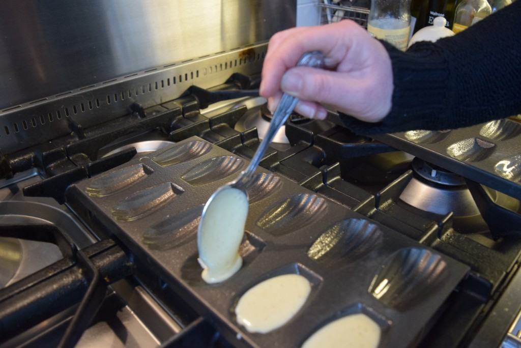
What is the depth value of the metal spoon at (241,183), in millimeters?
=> approximately 483 mm
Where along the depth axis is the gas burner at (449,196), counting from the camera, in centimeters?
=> approximately 59 cm
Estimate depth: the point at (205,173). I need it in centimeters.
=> approximately 56 cm
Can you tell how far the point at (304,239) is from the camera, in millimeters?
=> approximately 482 mm
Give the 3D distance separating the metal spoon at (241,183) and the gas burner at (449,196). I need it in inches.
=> approximately 8 in
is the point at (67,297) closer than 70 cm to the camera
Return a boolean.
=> true
